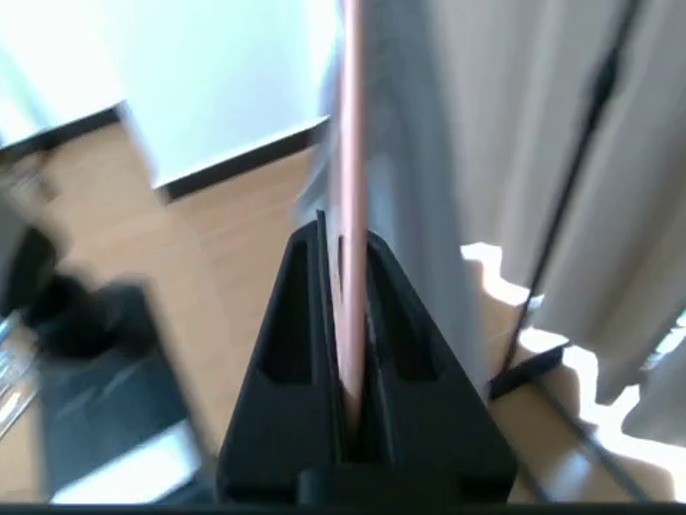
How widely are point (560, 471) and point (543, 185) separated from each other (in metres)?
0.627

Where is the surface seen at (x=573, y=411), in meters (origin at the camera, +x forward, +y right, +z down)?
(1.135, 0.536, 0.360)

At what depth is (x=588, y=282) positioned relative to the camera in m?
0.994

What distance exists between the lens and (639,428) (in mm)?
1091

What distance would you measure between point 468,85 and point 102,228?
5.519 ft

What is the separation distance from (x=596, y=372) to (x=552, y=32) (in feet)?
2.466

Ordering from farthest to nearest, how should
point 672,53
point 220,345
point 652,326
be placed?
point 220,345 > point 652,326 > point 672,53

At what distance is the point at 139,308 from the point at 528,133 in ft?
2.443

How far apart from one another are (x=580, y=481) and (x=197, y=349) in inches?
43.56

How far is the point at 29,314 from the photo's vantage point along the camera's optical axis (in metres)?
0.405

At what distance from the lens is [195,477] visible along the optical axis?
38.8 centimetres

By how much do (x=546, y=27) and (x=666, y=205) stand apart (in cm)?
31.9

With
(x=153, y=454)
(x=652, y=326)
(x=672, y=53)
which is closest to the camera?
(x=153, y=454)

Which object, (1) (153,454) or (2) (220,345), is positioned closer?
(1) (153,454)

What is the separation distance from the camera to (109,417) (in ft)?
1.402

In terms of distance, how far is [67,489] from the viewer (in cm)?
38.6

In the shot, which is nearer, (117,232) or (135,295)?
(135,295)

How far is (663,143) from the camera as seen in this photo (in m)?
0.693

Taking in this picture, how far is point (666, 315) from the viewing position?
0.861 metres

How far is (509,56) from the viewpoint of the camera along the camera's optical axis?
0.869 m

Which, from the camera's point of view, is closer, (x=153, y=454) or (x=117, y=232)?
(x=153, y=454)

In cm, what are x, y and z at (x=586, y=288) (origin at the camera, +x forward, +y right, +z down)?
(100.5, 49.9, 6.4)

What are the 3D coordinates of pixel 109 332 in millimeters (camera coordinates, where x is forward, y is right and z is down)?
(473, -247, 80)
